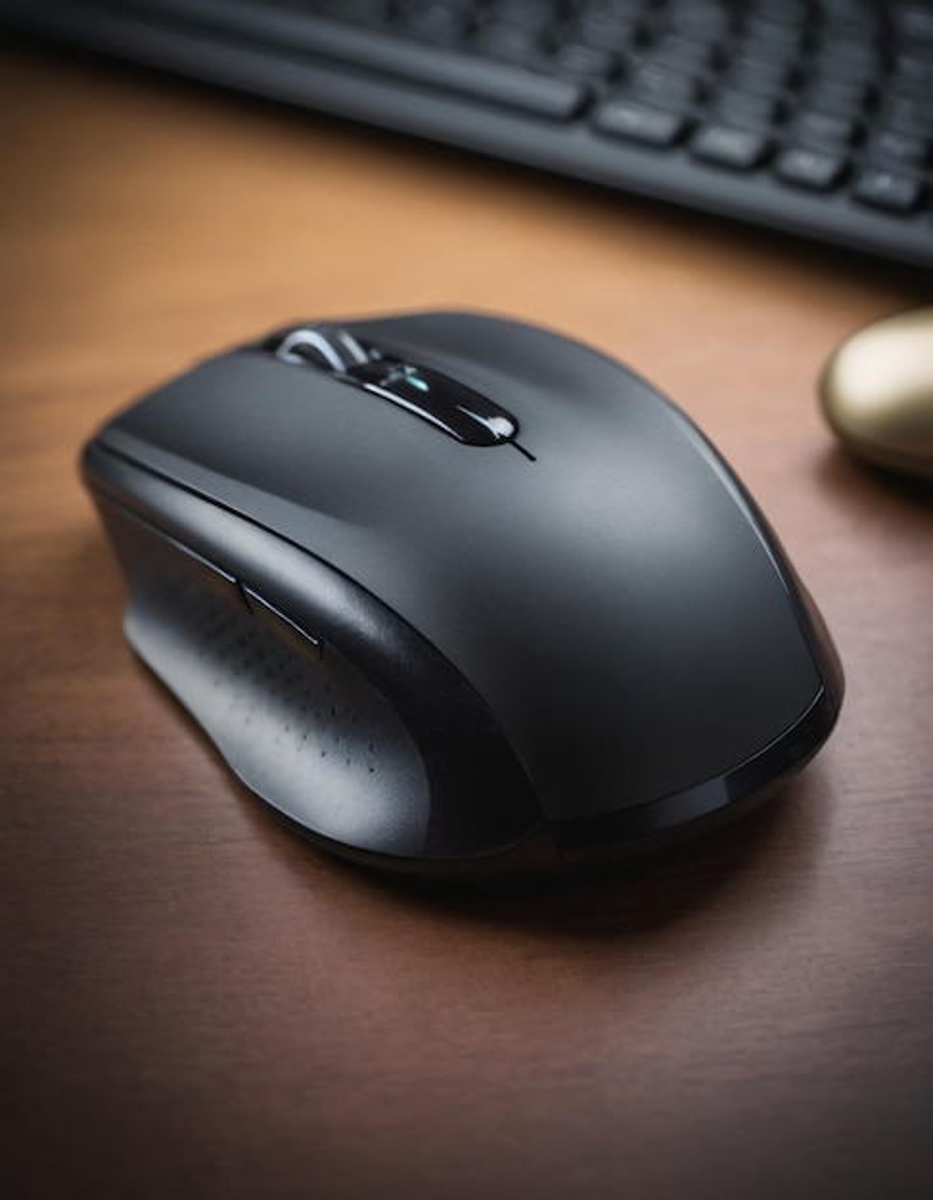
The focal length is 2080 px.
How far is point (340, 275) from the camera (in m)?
0.365
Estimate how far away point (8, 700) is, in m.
0.287
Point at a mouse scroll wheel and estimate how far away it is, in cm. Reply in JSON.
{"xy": [322, 347], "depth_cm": 29.6}
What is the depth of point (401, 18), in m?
0.382
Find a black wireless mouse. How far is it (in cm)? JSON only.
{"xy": [462, 595], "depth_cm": 25.0}
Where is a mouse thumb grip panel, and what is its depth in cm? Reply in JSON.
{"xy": [309, 685], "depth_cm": 26.3}
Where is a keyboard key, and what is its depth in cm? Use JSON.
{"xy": [638, 121], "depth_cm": 35.5}
